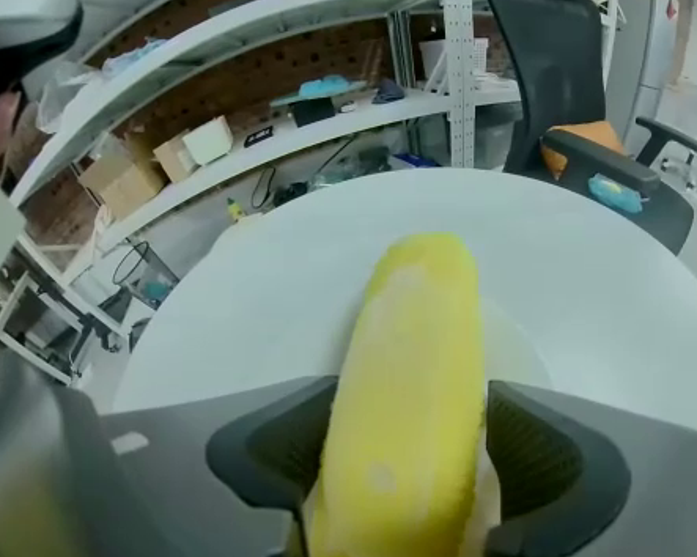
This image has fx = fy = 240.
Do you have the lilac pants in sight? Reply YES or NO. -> NO
The spot at pixel column 219, row 143 is how far from the camera? Roughly is fine. -> 0.74 m
